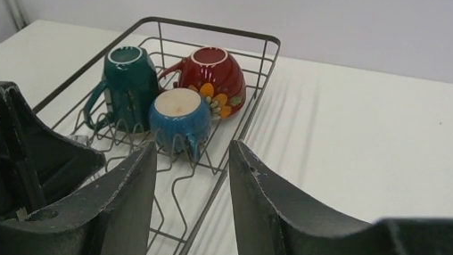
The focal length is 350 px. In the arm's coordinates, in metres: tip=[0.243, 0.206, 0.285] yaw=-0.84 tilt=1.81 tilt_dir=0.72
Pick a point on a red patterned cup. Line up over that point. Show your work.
Red patterned cup: pixel (211, 72)
Where the gripper would land: below the picture
Error right in the picture ≈ 0.017 m
Error up in the picture ≈ 0.320 m
Picture right, in the arm's axes = (cos(yaw), sin(yaw)) = (cos(-0.84), sin(-0.84)) = (0.667, -0.745)
Picture up, in the arm's axes = (-sin(yaw), cos(yaw)) = (0.745, 0.667)
Move = error right × picture right + error up × picture up = 0.017 × (0.667, -0.745) + 0.320 × (0.745, 0.667) = (0.250, 0.201) m
Goal = tip + move = (0.243, 0.206) + (0.250, 0.201) = (0.493, 0.407) m
Distance to move = √(0.250² + 0.201²) = 0.321 m
Lined up to begin with (within 0.02 m)? 0.321 ≥ 0.02, so no
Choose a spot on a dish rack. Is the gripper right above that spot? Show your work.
Dish rack: pixel (187, 186)
Where the gripper would land: below the picture
Error right in the picture ≈ -0.021 m
Error up in the picture ≈ 0.199 m
Picture right, in the arm's axes = (cos(yaw), sin(yaw)) = (cos(-0.84), sin(-0.84)) = (0.667, -0.745)
Picture up, in the arm's axes = (-sin(yaw), cos(yaw)) = (0.745, 0.667)
Move = error right × picture right + error up × picture up = -0.021 × (0.667, -0.745) + 0.199 × (0.745, 0.667) = (0.134, 0.148) m
Goal = tip + move = (0.243, 0.206) + (0.134, 0.148) = (0.377, 0.354) m
Distance to move = √(0.134² + 0.148²) = 0.200 m
Lined up (within 0.02 m)? 0.200 ≥ 0.02, so no
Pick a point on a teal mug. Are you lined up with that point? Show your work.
Teal mug: pixel (130, 81)
Where the gripper would land: below the picture
Error right in the picture ≈ -0.090 m
Error up in the picture ≈ 0.276 m
Picture right, in the arm's axes = (cos(yaw), sin(yaw)) = (cos(-0.84), sin(-0.84)) = (0.667, -0.745)
Picture up, in the arm's axes = (-sin(yaw), cos(yaw)) = (0.745, 0.667)
Move = error right × picture right + error up × picture up = -0.090 × (0.667, -0.745) + 0.276 × (0.745, 0.667) = (0.146, 0.251) m
Goal = tip + move = (0.243, 0.206) + (0.146, 0.251) = (0.389, 0.457) m
Distance to move = √(0.146² + 0.251²) = 0.290 m
Lined up (within 0.02 m)? 0.290 ≥ 0.02, so no
